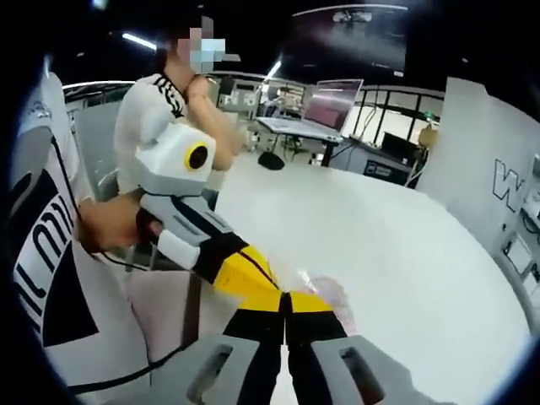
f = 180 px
Q: what depth is the point at (x=230, y=302) at
Answer in a sentence.
A: It's about 0.5 feet away.
Q: Less than 10 feet between the lens and the point at (x=364, y=110)? Answer yes or no.
A: No
Q: Report the depth value at the point at (x=353, y=280). Tell me briefly.
A: 0.7 feet.
Q: Which one is closer to the lens, the point at (x=375, y=140) or the point at (x=270, y=162), in this image? Answer in a sentence.
A: The point at (x=270, y=162) is closest.
Q: Identify the one closer to the camera: the point at (x=389, y=149) or the point at (x=274, y=68). Answer in a sentence.
A: That would be the point at (x=389, y=149).
Q: how far between the point at (x=375, y=140) and the point at (x=230, y=302)
Tell me briefly.
A: Looks like 15.6 feet.
Q: Calculate the distance from the point at (x=353, y=280) to the point at (x=270, y=162). Answer in a sentence.
A: That's roughly 1.4 feet.
